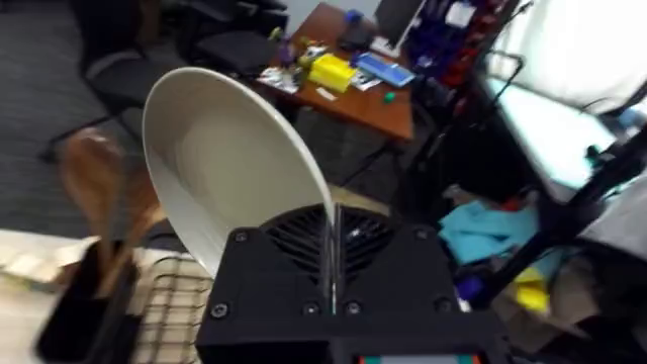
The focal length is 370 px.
> Guess how far the spot at (486, 90) is from the lens.
[A] 0.44 metres
[B] 2.14 metres
[C] 0.74 metres
[D] 1.26 metres
B
> Guess how far the spot at (557, 204) is from the lens.
[A] 2.42 metres
[B] 1.36 metres
[C] 4.30 metres
B
> Guess how far the spot at (375, 29) is from the lens.
[A] 2.61 metres
[B] 10.86 metres
[C] 5.33 metres
[D] 1.28 metres
A
> Guess how far the spot at (239, 48) is from the lens.
[A] 2.23 metres
[B] 1.20 metres
[C] 4.15 metres
A
> Guess how far the spot at (206, 34) is from the lens.
[A] 2.21 metres
[B] 1.38 metres
[C] 0.87 metres
A
